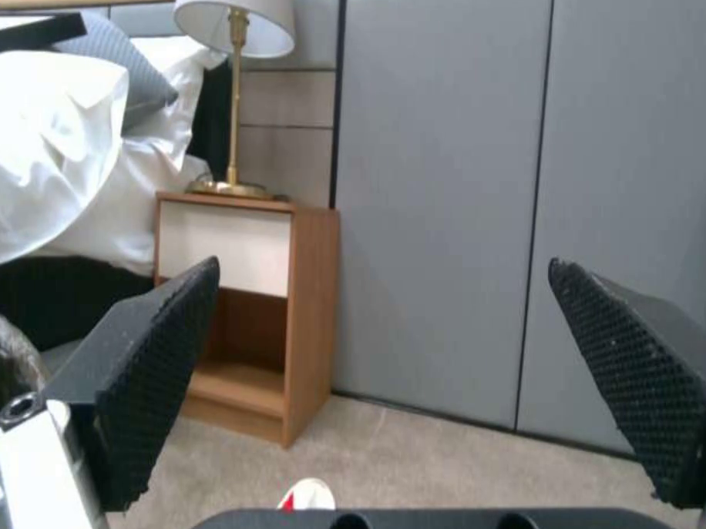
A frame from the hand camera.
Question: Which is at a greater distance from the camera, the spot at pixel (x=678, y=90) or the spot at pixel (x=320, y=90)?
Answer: spot at pixel (x=320, y=90)

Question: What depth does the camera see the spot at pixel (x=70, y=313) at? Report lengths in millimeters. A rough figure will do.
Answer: 745

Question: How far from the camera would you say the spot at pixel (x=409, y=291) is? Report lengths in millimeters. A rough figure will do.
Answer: 1104

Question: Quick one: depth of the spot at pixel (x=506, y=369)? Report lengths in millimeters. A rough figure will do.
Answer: 1042

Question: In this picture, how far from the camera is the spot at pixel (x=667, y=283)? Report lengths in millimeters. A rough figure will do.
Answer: 896

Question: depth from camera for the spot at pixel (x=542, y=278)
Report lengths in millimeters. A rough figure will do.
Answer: 990

